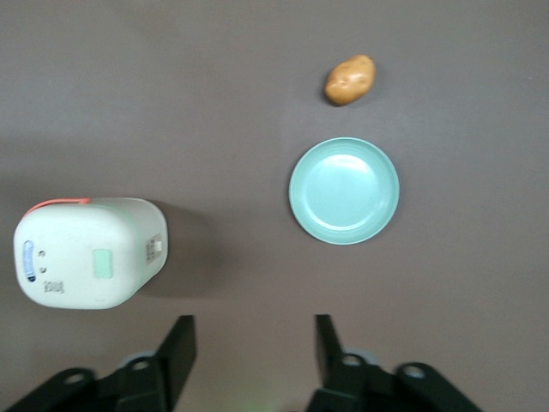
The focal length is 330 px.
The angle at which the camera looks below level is 82 deg.
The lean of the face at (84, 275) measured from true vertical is 89 deg.
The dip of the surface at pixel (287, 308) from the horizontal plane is 0 deg.
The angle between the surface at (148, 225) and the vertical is 4 deg.
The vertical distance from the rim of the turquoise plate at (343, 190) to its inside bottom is 1.4 centimeters.
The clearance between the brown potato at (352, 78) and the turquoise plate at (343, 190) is 5.6 centimeters.
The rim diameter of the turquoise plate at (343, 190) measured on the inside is 18.6 centimeters.
